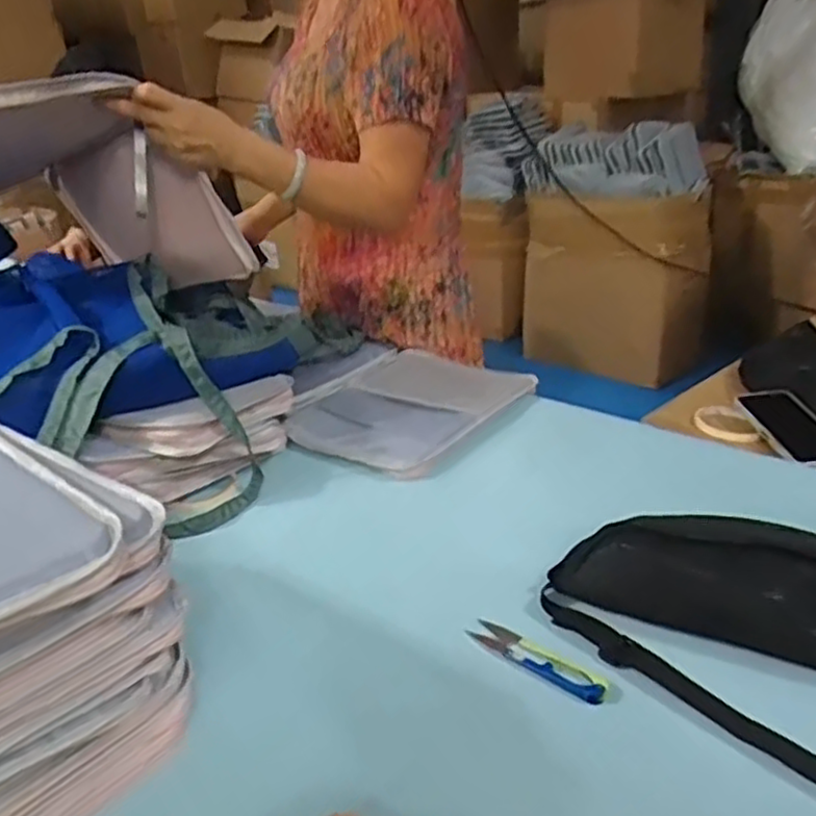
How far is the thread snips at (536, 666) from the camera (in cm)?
57.9
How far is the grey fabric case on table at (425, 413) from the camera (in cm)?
98.0
